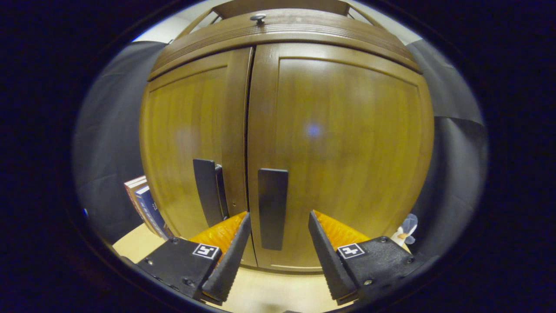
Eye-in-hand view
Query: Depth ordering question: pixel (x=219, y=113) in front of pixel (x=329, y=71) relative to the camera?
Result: no
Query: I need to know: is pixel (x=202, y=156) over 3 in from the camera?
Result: yes
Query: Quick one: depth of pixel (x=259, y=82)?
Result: The camera sees pixel (x=259, y=82) at a depth of 5.5 in.
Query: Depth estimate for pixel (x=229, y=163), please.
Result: Pixel (x=229, y=163) has a depth from the camera of 6.9 in.
